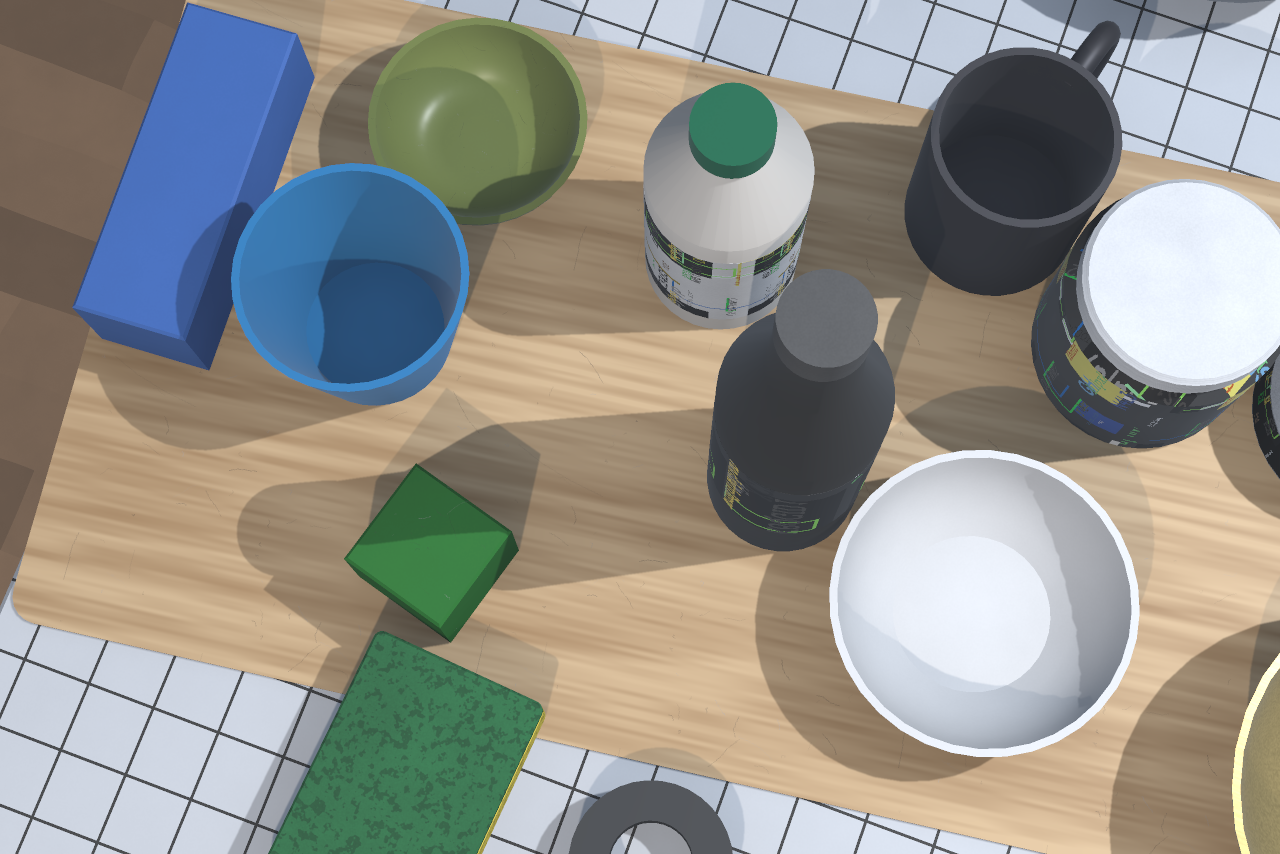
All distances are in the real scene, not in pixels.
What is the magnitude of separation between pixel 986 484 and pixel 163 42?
3.132 ft

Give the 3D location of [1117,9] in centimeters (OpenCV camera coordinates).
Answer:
(20.0, -17.5, 90.0)

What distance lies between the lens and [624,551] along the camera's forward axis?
0.85 metres

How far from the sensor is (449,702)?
0.81m

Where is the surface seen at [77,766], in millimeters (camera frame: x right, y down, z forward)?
(-218, 131, 833)

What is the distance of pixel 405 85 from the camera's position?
87.5 centimetres

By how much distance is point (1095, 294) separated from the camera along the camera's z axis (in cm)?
77.0

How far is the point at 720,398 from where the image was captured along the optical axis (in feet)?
2.35

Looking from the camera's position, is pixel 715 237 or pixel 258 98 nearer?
pixel 715 237

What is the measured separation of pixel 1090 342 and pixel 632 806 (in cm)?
24.2

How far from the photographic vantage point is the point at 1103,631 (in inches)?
32.23

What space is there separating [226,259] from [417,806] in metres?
0.23

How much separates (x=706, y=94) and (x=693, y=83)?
162 millimetres

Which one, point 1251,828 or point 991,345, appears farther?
point 991,345

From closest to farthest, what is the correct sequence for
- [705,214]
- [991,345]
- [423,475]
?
1. [705,214]
2. [423,475]
3. [991,345]

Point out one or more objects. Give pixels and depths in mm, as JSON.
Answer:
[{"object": "bowl", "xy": [480, 118], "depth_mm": 885}, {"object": "cube", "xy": [433, 552], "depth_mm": 804}]

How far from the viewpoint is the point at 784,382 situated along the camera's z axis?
66.1cm

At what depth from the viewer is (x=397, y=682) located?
0.81 m
